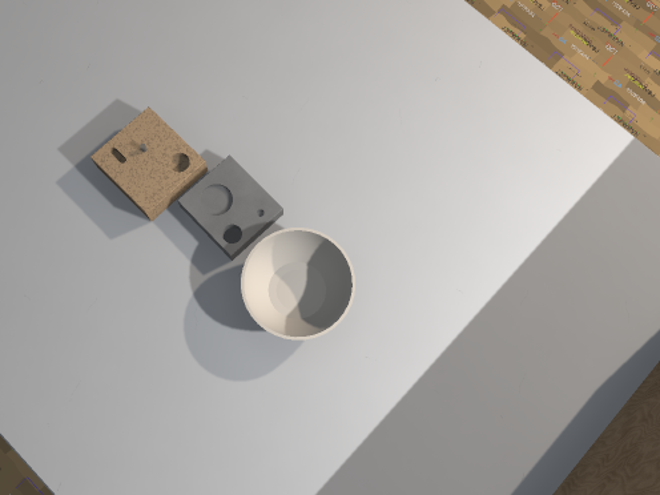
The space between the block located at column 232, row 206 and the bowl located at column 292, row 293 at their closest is 19 mm.
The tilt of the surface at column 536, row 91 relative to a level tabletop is 0 deg.
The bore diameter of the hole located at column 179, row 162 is 22 mm.
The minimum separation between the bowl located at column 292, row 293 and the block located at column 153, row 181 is 106 mm.
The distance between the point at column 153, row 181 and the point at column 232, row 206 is 85 mm.
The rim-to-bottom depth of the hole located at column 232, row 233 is 13 mm.
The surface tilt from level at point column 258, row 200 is 0 deg.
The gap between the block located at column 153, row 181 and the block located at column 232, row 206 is 8 mm.
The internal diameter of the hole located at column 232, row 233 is 21 mm.
